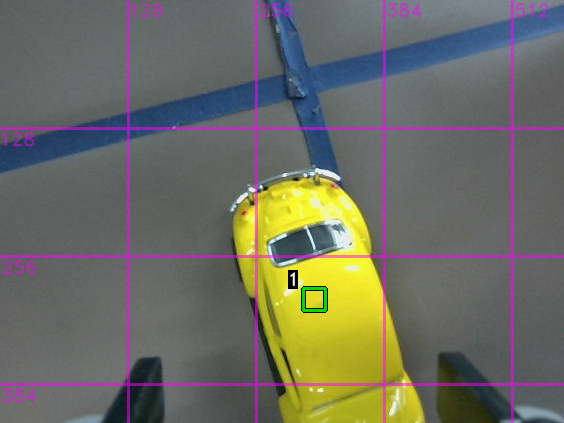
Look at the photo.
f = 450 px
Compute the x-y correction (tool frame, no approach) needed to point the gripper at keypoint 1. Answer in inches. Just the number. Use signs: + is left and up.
[-0.1, +1.2]

